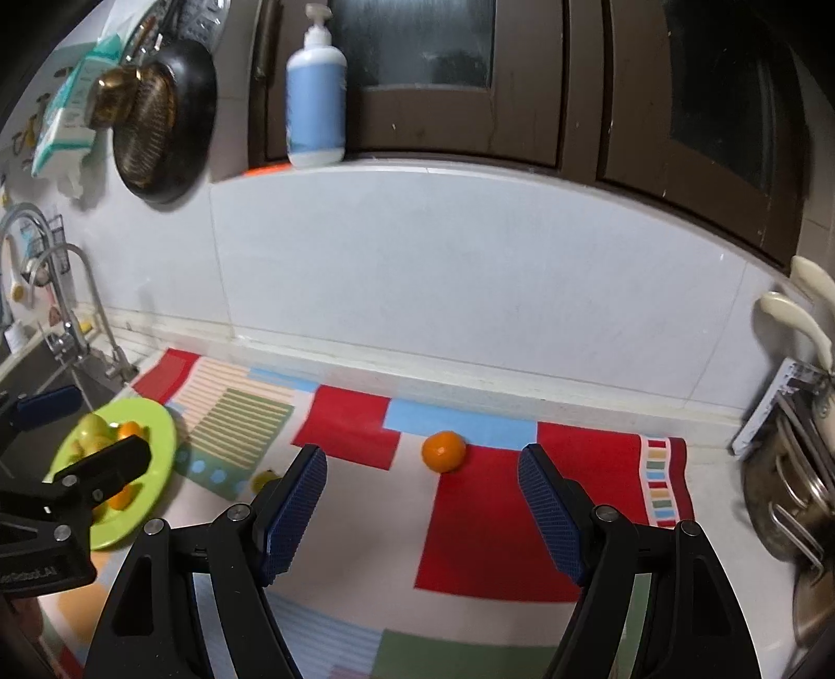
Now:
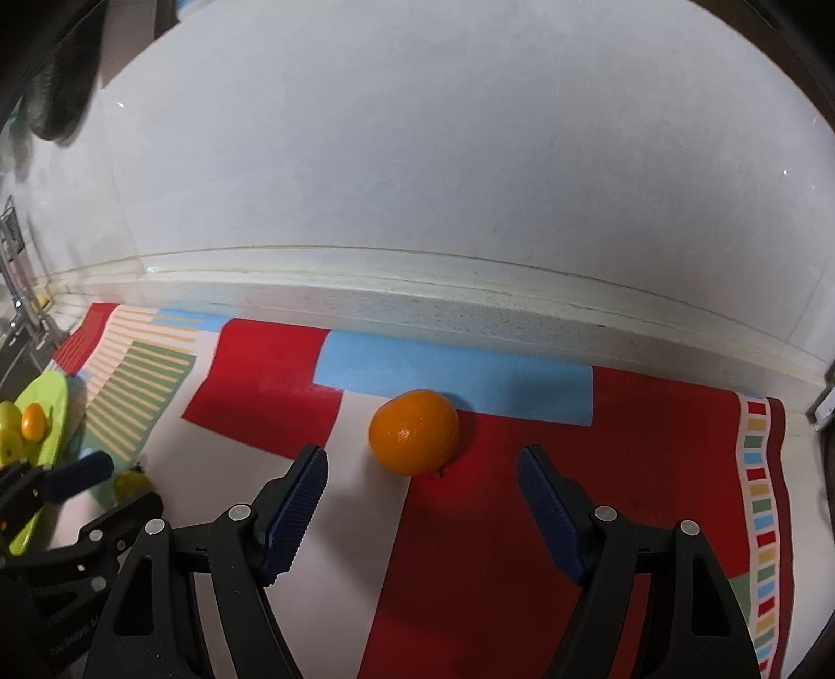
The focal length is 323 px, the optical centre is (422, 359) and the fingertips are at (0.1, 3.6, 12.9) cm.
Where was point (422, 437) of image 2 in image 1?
[450, 454]
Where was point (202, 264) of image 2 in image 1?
[294, 344]
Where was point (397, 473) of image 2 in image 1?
[435, 473]
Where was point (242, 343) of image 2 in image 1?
[331, 401]
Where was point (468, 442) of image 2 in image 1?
[471, 461]
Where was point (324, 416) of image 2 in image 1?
[389, 445]
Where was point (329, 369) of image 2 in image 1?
[392, 419]
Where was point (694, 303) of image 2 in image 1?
[605, 383]
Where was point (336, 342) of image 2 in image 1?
[396, 405]
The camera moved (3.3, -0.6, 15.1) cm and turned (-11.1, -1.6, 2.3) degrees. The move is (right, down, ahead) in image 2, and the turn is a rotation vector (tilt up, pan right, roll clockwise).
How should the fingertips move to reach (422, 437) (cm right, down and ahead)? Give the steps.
In image 1: (450, 454)
Lens distortion: small
Without the rotation = (450, 454) rotated by (11.1, 1.6, -2.3) degrees = (460, 388)
Disparity in y = 388 − 437 = -49 px
Pixels from centre = 388 − 359 = 29 px
Depth = (focal length × move down − pixels from centre × move ahead) ÷ disparity = (323 × (-0.6) − 29 × 15.1) ÷ (-49) = (-193.8 − 437.9) ÷ (-49) = -631.7 ÷ (-49) = 12.9 cm
Right of the camera = (x − centre x) × depth ÷ focal length = (422 − 422) × 12.9 ÷ 323 = 0.0 cm
Down from the camera = (y − centre y) × depth ÷ focal length = (437 − 359) × 12.9 ÷ 323 = 3.1 cm
From the fingertips = (right, down, depth) − fingertips = (0.0, 3.1, 12.9) − (0.1, 3.6, 12.9) = (-0.1, -0.5, 0.0) cm
If I closed now, would that point be between the fingertips? yes
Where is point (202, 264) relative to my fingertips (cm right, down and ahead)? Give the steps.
In image 1: (294, 344)
Lens distortion: too large to triangulate
Depth by eye ≈ 20.6 cm
Right of the camera ≈ -17.6 cm
Down from the camera ≈ -7.7 cm
From the fingertips = (right, down, depth) − fingertips = (-17.6, -7.7, 20.6) − (0.1, 3.6, 12.9) = (-17.7, -11.3, 7.7) cm
If I closed now, would that point be between the fingertips? no
